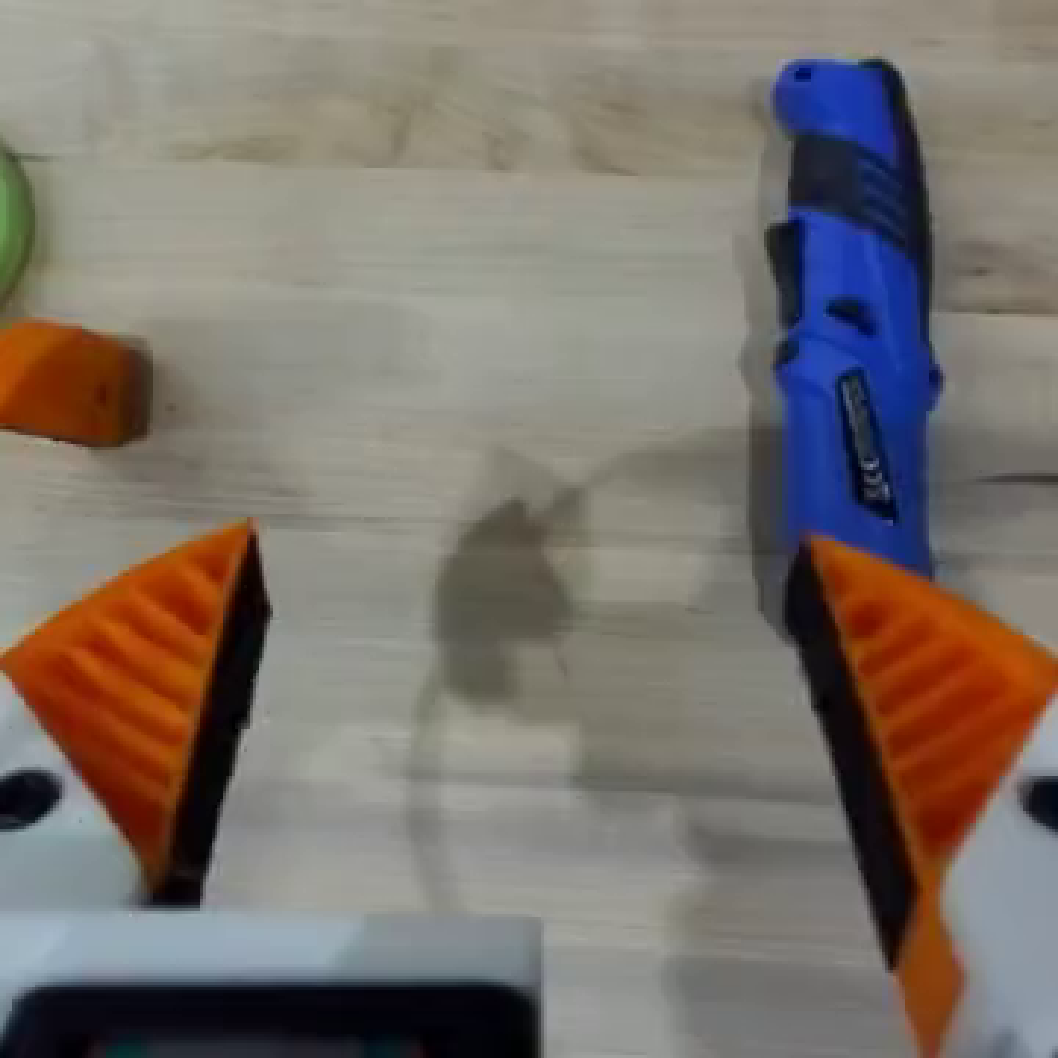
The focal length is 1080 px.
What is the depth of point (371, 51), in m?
0.404
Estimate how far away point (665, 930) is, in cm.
39.3
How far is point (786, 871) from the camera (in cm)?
39.0
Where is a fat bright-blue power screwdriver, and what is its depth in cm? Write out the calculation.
Location: (853, 295)
Edge pixels: (781, 321), (927, 314)
Size in pixels = √((927 − 781)² + (321 − 314)²) = 146 px
True size ≈ 4.7 cm
Distance = focal length × true size / size in pixels = 1080 × 4.7 / 146 = 34.8 cm
